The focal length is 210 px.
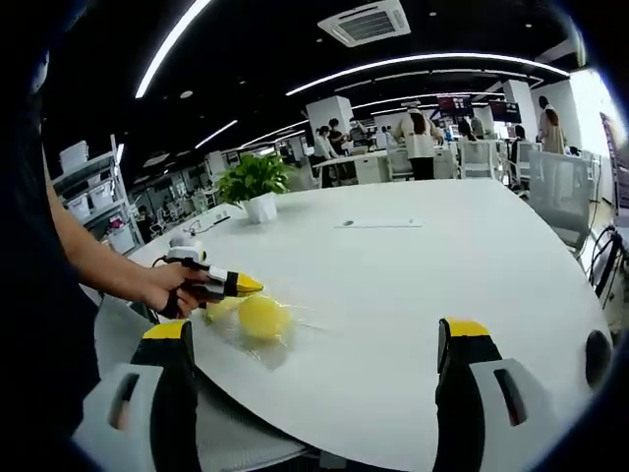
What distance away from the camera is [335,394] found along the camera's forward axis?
196mm

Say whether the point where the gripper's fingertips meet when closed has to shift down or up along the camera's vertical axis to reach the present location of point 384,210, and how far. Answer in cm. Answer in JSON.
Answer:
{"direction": "up", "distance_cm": 13.3}

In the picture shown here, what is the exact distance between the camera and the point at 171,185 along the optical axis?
504.7cm

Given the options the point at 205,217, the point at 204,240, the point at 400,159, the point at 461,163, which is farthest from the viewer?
the point at 400,159

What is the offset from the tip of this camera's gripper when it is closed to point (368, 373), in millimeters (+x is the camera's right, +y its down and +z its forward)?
(56, 126, 88)

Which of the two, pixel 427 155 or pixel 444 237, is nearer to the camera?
pixel 444 237

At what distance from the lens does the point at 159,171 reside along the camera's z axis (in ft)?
15.450

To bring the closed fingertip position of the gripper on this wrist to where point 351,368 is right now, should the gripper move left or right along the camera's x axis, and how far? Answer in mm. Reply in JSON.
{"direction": "right", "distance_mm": 36}

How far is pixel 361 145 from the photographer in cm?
420.1

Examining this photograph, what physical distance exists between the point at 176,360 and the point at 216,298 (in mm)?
285

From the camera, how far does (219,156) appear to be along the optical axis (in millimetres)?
5552

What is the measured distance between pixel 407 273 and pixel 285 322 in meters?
0.250

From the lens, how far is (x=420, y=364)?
20.1cm

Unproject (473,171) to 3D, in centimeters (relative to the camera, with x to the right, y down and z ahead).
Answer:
(193.2, -74.3, 192.4)

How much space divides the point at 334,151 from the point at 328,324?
4.229 meters

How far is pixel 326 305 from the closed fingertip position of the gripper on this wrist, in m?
0.245

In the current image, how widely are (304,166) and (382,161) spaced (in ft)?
11.338

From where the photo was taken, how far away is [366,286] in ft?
1.250

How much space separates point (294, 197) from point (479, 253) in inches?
44.31

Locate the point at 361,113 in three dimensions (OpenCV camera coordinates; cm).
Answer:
(155.5, -406.4, 616.0)

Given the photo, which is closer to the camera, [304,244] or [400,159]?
[304,244]

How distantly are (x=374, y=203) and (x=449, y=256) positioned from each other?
1.593 feet

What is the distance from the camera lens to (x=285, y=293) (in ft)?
1.375

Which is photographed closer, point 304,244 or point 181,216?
point 304,244

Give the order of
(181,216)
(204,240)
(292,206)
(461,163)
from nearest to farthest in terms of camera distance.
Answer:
1. (204,240)
2. (292,206)
3. (461,163)
4. (181,216)

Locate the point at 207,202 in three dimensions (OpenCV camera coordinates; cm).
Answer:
(-322.0, -89.7, 555.5)

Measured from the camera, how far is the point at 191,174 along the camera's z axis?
5.386 meters
